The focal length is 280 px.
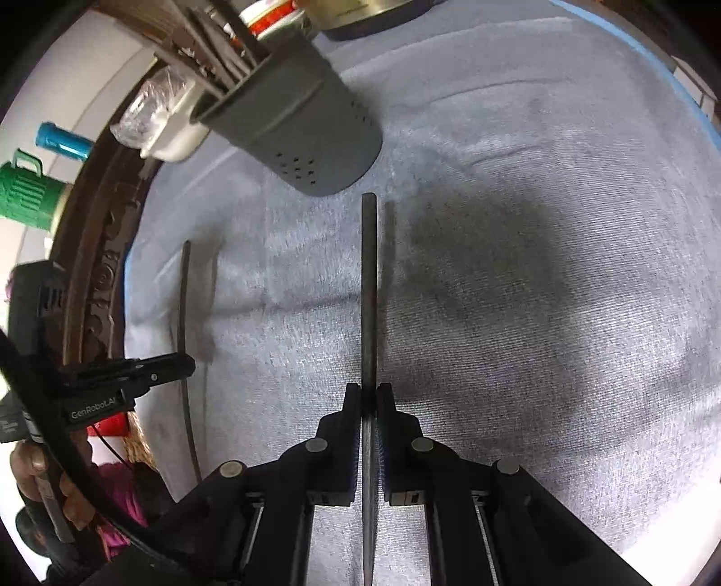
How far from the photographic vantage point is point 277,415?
16.6 cm

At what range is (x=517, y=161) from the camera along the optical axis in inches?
4.58

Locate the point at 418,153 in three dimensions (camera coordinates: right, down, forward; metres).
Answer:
(0.033, -0.100, 0.145)

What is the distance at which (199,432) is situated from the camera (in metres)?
0.211

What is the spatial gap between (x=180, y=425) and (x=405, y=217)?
290mm

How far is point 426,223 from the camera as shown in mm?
137

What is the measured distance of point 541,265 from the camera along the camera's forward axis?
10.7 centimetres

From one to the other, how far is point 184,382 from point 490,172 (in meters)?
0.305

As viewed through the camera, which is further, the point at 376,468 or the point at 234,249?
the point at 234,249

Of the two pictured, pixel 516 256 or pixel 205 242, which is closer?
pixel 516 256

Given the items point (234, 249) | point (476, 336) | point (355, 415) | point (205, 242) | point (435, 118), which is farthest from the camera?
point (205, 242)

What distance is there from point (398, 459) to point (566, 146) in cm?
17.6

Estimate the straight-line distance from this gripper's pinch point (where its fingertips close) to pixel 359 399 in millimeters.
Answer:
19

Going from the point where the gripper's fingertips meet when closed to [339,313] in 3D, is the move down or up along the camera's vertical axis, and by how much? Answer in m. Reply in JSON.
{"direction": "up", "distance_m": 0.039}

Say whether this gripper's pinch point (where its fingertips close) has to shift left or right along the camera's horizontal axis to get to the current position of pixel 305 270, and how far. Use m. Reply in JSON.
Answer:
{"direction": "left", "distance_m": 0.038}

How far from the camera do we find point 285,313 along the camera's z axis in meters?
0.172

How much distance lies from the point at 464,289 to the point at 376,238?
5.3cm

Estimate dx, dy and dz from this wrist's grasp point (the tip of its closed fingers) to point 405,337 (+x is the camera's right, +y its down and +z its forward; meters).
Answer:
(0.019, -0.026, 0.005)

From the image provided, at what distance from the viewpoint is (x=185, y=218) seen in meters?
0.281

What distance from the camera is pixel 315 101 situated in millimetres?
105

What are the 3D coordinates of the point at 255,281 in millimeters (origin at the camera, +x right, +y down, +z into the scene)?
(-80, -26, 192)

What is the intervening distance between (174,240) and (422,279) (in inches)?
12.92

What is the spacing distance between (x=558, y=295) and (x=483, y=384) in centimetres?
5.4

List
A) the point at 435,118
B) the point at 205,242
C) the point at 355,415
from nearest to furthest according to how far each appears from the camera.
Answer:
the point at 355,415, the point at 435,118, the point at 205,242

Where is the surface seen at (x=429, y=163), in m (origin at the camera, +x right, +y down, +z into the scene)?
(0.038, -0.090, 0.141)

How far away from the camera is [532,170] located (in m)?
0.113

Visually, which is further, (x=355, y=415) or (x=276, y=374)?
(x=276, y=374)
